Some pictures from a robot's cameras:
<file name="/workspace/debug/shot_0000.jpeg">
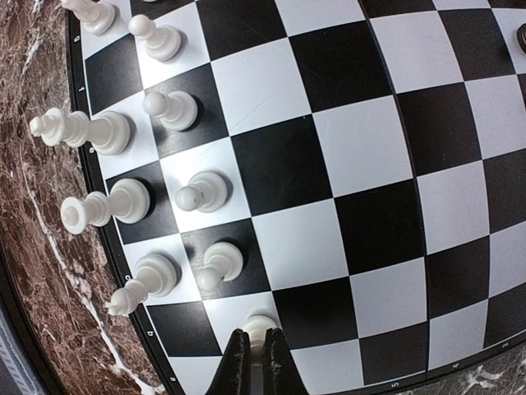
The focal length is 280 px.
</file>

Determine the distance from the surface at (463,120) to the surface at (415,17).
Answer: Approx. 1.8 inches.
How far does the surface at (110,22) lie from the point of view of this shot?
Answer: Approx. 4.1 inches.
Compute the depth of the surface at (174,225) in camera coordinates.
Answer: Approx. 4.5 inches.
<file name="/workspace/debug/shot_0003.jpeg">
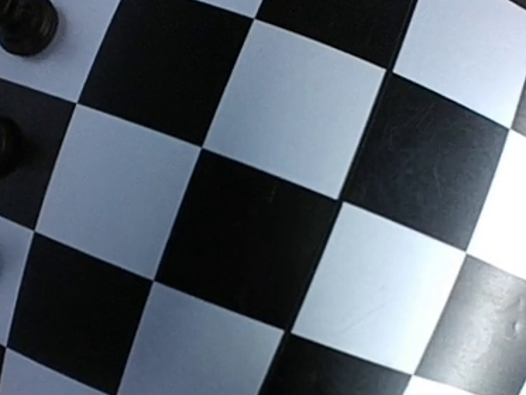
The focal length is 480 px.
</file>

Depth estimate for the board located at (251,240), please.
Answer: Approx. 4.2 inches.
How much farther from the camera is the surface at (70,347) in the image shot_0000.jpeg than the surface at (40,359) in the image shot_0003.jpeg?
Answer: 2.4 inches.
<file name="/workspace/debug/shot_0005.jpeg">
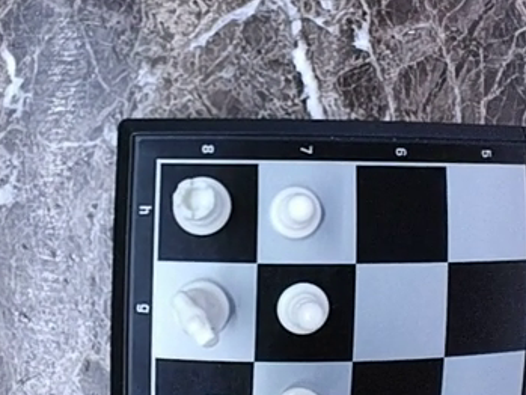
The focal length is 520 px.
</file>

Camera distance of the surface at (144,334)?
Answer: Approx. 6.2 inches.
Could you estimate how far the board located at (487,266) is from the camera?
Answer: Approx. 6.4 inches.
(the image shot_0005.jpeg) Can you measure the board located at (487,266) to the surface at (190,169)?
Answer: Approx. 4.1 inches.
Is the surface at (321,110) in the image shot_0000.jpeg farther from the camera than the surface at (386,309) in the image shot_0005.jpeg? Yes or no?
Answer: No.
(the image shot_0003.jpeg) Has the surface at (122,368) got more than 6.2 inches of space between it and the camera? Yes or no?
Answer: No.
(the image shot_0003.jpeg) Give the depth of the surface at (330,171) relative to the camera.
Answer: Approx. 4.1 inches.
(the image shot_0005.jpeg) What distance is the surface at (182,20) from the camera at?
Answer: Approx. 7.3 inches.
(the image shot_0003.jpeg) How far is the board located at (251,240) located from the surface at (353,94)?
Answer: Approx. 1.6 inches.
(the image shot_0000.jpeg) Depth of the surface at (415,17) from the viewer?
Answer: Approx. 3.3 inches.
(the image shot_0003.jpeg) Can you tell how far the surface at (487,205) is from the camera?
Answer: Approx. 4.1 inches.
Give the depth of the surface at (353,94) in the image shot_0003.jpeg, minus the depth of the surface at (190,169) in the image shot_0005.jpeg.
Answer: -2.3 inches.
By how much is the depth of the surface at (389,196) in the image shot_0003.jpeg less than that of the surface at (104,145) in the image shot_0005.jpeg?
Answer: 3.0 inches.
